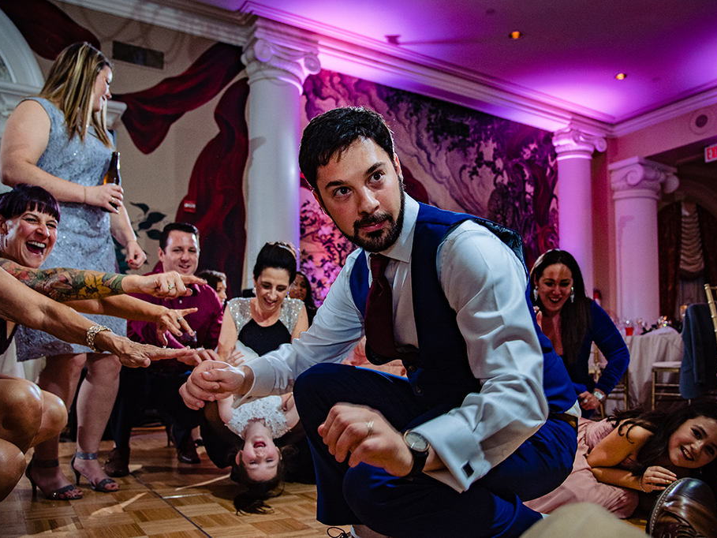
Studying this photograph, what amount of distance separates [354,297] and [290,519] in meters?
1.04

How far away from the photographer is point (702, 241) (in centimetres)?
902

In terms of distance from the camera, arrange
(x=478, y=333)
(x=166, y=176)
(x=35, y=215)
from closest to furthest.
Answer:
1. (x=478, y=333)
2. (x=35, y=215)
3. (x=166, y=176)

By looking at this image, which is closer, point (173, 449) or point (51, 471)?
point (51, 471)

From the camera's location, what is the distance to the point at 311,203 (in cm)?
592

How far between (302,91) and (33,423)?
4.83 meters

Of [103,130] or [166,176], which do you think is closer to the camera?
[103,130]

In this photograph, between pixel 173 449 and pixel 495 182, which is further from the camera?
pixel 495 182

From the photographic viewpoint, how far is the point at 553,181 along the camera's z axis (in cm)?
780

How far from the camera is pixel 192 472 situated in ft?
9.66

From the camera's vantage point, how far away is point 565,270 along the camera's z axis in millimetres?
2894

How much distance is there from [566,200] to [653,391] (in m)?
3.39

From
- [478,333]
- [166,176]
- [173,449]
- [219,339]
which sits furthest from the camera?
[166,176]

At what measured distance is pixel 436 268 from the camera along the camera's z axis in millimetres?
1188

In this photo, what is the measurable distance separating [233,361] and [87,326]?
0.47 meters

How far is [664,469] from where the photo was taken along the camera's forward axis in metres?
2.11

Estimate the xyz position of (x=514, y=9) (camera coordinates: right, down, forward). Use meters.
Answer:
(1.43, -2.38, 5.39)

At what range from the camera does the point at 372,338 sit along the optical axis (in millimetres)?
1314

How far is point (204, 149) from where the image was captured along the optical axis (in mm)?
5297

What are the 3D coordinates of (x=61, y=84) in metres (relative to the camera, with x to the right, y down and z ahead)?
(-1.23, -0.76, 2.44)

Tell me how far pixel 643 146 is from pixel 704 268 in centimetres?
263

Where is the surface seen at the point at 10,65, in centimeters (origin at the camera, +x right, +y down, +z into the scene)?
(-264, -155, 447)

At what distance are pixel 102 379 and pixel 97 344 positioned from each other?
784 mm
